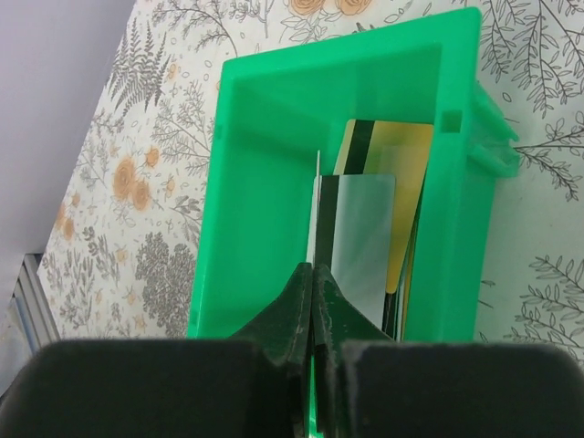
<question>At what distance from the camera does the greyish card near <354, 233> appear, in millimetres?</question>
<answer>about 211mm</answer>
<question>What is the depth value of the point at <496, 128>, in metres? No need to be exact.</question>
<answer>about 0.14m</answer>
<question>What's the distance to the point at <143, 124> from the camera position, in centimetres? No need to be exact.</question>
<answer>about 40cm</answer>
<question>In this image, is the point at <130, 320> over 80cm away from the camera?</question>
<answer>no</answer>
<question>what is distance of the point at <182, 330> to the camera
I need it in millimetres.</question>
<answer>about 327mm</answer>
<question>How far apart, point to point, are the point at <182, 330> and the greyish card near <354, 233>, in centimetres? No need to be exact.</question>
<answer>about 19cm</answer>
